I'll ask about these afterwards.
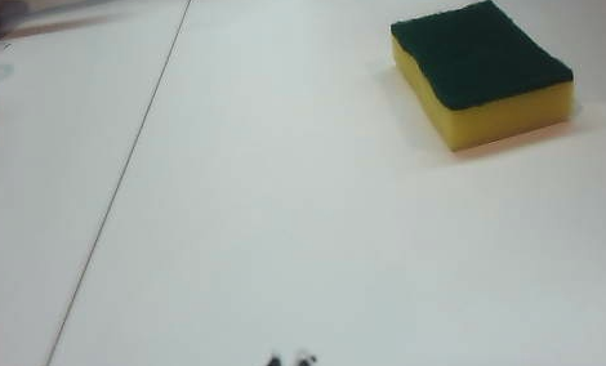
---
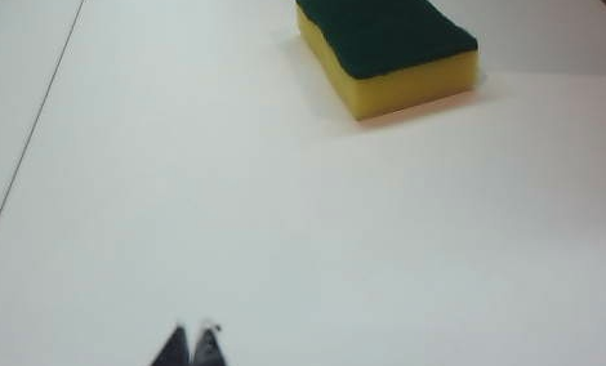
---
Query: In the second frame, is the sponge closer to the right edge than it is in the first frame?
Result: No.
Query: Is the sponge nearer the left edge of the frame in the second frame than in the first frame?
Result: Yes.
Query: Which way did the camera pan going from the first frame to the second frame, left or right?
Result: Right.
